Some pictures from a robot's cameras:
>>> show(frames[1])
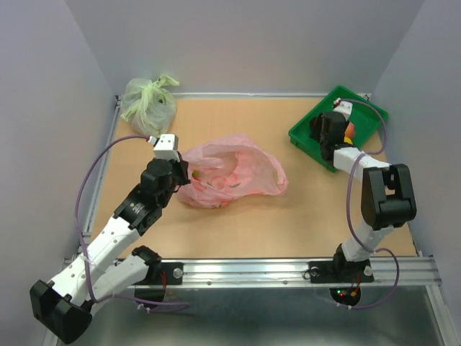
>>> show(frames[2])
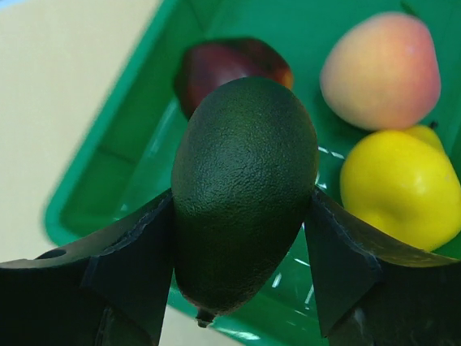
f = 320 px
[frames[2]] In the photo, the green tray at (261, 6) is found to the right of the gripper.
